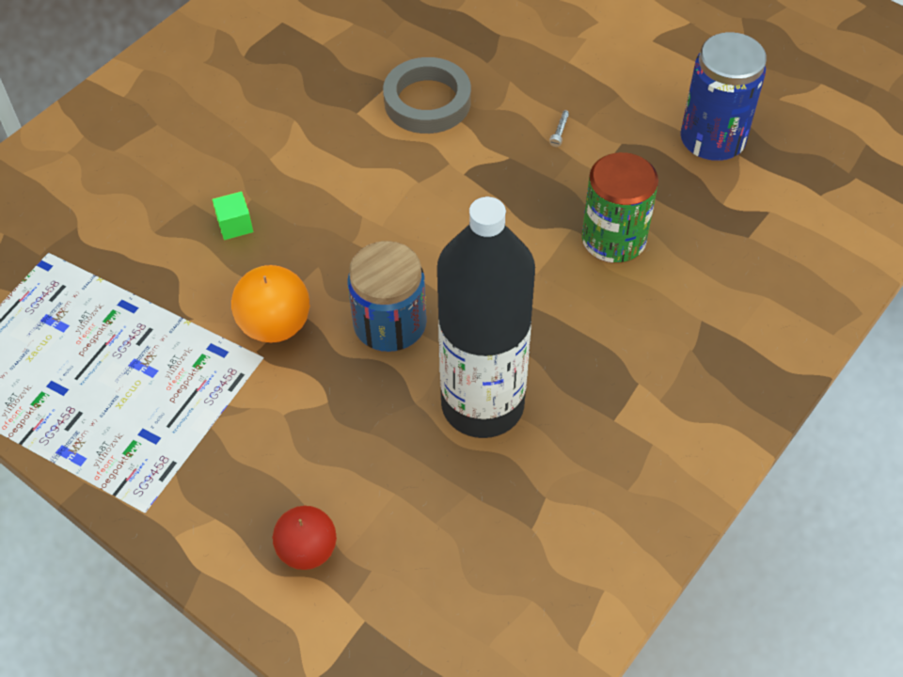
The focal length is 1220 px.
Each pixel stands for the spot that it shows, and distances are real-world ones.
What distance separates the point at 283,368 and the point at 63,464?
245 millimetres

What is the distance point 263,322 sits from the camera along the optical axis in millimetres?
1270

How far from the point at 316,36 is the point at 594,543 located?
785mm

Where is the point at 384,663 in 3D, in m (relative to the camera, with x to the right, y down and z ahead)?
(-0.062, 0.300, 1.124)

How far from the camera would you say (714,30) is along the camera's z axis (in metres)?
1.59

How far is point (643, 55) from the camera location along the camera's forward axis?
5.139ft

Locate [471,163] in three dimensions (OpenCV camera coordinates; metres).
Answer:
(0.024, -0.211, 1.466)

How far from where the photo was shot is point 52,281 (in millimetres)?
1372

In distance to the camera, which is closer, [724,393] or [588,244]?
[724,393]

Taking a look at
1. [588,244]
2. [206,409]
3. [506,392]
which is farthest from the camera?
[588,244]

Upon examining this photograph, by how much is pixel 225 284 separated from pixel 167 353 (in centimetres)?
10.6

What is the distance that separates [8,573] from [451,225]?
41.96 inches

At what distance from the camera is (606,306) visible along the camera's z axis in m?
1.35

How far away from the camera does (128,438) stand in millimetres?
1258

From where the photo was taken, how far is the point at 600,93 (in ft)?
5.02

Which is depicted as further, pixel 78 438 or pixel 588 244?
pixel 588 244

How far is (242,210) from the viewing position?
1.38m
